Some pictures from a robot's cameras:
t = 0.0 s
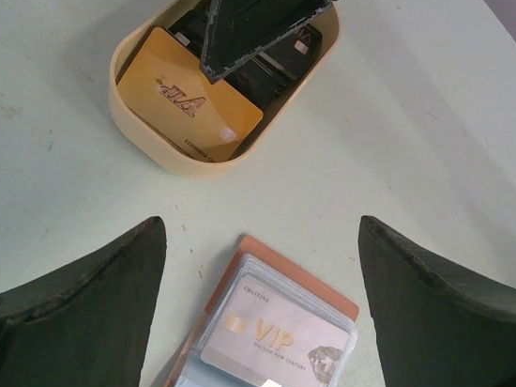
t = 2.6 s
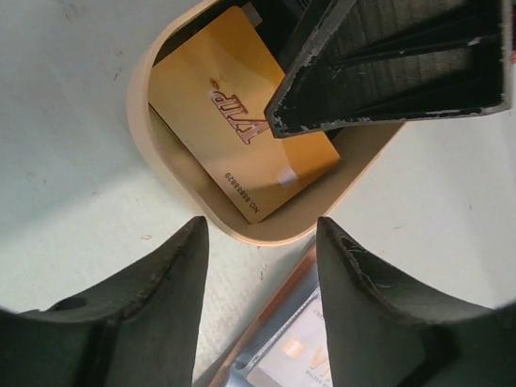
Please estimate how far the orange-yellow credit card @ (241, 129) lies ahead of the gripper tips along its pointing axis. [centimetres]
5.0 cm.
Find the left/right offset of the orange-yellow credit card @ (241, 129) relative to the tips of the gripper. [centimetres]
My estimate is 0.9 cm left.
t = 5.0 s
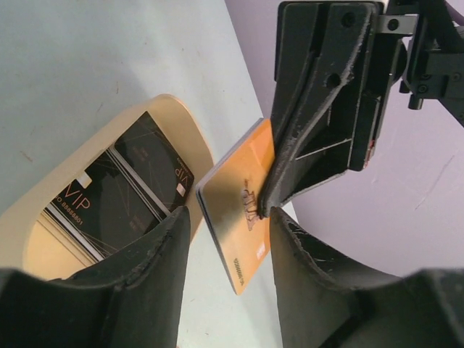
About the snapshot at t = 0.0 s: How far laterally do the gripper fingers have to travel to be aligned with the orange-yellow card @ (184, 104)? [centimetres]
4.8 cm left to line up with the orange-yellow card @ (184, 104).
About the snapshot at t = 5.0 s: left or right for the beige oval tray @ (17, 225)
Left for the beige oval tray @ (17, 225).
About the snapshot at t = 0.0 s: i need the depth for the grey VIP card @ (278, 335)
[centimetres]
Roughly 25.3 cm from the viewpoint.
